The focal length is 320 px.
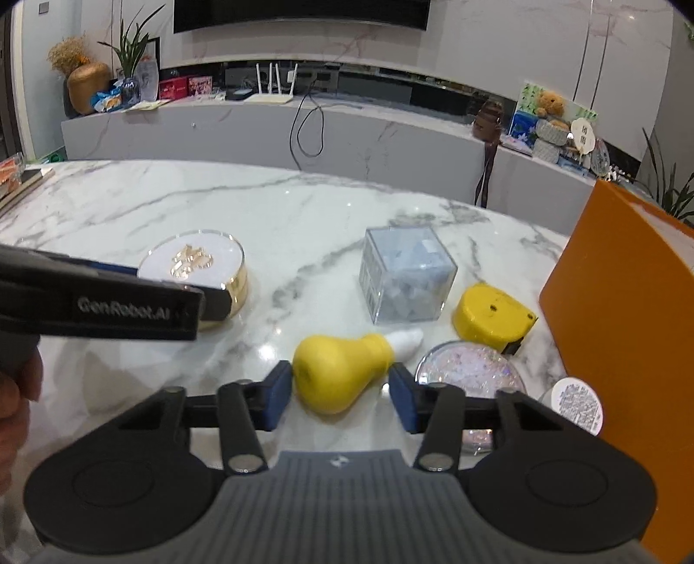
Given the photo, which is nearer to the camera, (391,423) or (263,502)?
(263,502)

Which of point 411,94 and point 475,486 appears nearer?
point 475,486

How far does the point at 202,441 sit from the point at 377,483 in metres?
0.117

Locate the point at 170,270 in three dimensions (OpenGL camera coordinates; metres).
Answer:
(-0.108, 0.014, -0.186)

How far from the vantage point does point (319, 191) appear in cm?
34.2

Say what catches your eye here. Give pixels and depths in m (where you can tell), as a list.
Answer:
- orange box (624,304)
- yellow drumstick toy (340,372): 0.141 m

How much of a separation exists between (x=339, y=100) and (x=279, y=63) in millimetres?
354

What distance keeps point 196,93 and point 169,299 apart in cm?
188.9

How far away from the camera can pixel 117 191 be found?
12.87 inches

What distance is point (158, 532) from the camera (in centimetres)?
3.6

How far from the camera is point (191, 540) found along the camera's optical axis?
36 mm

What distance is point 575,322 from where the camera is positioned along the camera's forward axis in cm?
18.8

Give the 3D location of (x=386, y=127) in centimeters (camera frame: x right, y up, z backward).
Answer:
(16.4, 62.5, -111.2)

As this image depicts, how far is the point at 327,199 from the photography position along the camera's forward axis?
0.330 metres

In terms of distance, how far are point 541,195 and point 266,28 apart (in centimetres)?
143.9

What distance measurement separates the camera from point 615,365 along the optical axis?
0.140m

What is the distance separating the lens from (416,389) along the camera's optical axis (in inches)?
4.13

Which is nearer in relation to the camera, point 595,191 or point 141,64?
point 595,191
